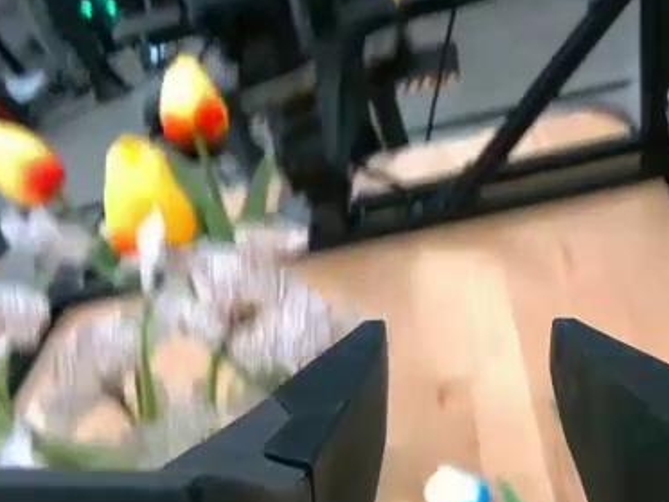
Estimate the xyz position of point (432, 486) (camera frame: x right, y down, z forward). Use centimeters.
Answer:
(7.0, 16.7, 40.7)

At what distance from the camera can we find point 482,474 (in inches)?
16.58

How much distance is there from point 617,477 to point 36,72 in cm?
484.7

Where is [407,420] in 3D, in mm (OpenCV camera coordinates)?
(61, 140, 480)

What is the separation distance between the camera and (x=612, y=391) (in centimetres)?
7.5

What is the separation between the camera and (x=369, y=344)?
0.093 m

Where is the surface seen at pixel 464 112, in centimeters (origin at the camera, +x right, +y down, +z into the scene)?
(56.9, -60.2, 248.3)

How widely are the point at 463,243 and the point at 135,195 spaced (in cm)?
45.2

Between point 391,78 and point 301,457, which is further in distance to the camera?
point 391,78

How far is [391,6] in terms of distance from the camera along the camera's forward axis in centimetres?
38.0

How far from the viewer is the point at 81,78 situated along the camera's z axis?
4.258m

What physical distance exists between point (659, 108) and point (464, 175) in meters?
0.204

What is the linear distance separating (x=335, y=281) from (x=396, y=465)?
239mm

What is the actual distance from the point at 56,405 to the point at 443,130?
2.387 m

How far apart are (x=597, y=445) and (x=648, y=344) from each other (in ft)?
1.416

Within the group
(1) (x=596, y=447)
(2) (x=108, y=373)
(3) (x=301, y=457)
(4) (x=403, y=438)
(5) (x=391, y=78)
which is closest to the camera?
(3) (x=301, y=457)

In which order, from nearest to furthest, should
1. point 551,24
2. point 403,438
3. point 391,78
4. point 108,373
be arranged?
point 108,373, point 391,78, point 403,438, point 551,24

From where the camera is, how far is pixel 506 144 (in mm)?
582

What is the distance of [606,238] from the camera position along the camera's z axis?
1.813 feet

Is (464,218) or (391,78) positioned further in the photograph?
(464,218)

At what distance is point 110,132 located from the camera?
3.601 m

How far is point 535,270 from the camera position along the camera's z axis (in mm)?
555

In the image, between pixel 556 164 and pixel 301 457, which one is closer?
pixel 301 457
